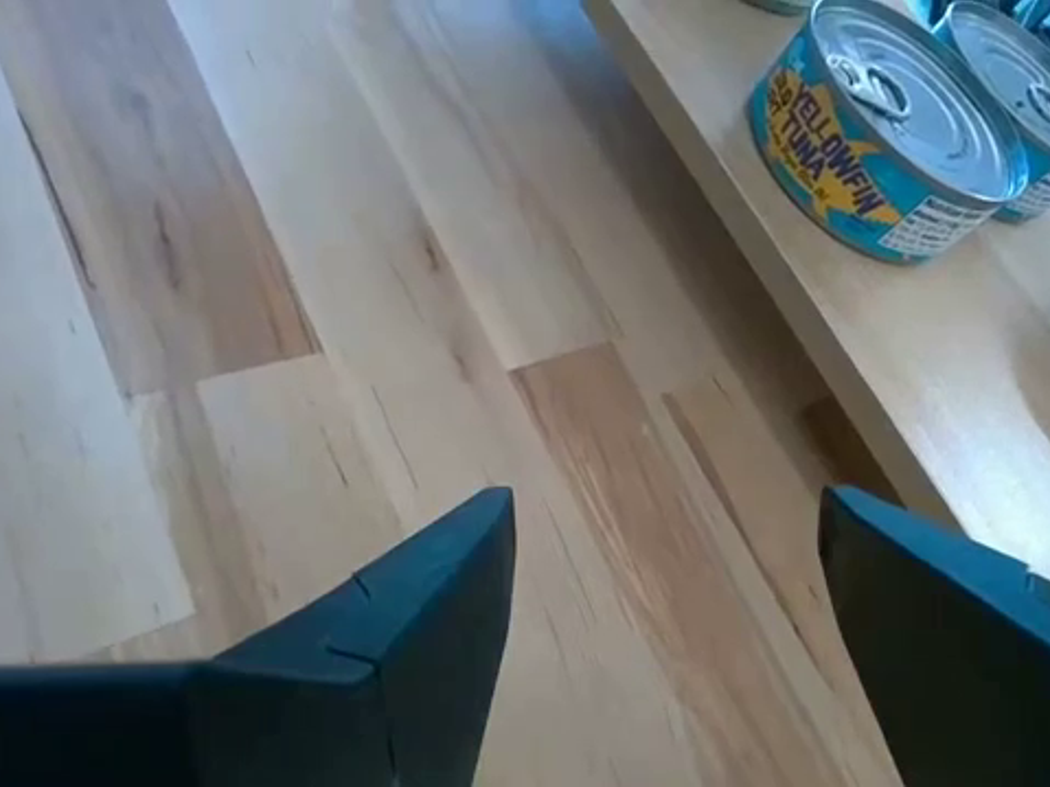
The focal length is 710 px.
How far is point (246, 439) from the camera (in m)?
0.16
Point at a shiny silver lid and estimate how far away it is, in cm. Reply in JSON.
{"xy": [915, 104], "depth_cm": 21.6}
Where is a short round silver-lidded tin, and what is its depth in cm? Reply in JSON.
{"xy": [1018, 66], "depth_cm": 27.9}
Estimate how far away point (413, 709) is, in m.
0.07
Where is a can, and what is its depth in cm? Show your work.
Position in the image: (886, 137)
Edge pixels: (789, 42), (973, 227)
Span in pixels = √((973 − 789)² + (227 − 42)²) = 261 px
Real span ≈ 7.8 cm
Depth = focal length × real span ÷ span in pixels = 710 × 7.8 ÷ 261 = 21.2 cm
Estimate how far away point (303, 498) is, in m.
0.16
